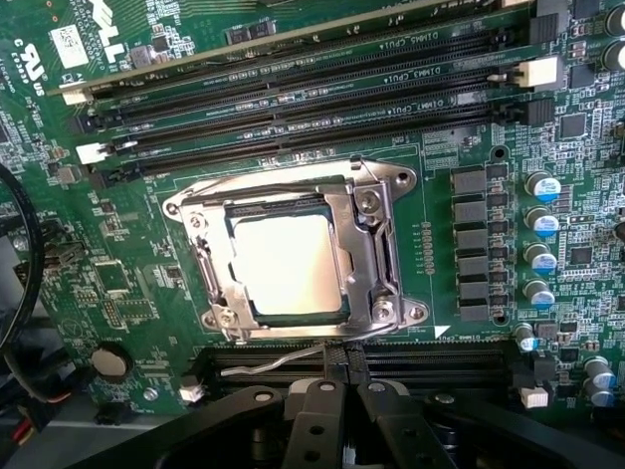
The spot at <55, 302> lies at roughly 20.5 cm from the camera.
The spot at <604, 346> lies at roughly 15.1 cm from the camera.
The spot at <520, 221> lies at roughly 13.9 cm from the camera.
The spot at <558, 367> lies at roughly 15.9 cm from the camera.
